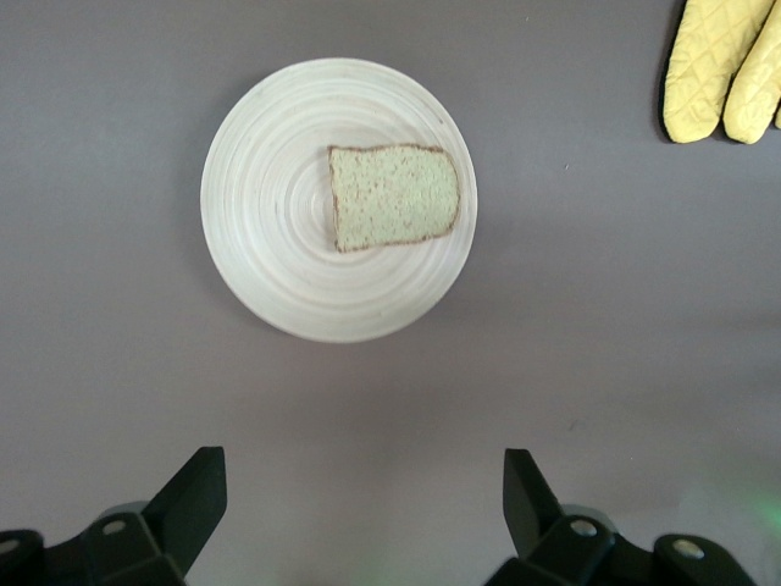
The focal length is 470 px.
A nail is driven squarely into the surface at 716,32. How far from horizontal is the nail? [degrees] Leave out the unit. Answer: 87
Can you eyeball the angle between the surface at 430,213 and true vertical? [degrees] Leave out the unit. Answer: 78
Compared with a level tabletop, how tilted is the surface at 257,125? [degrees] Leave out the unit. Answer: 29
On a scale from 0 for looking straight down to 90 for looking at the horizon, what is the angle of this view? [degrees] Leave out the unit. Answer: 19
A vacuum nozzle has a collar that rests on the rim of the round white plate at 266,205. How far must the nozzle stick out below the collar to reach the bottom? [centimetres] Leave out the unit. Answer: 3.5
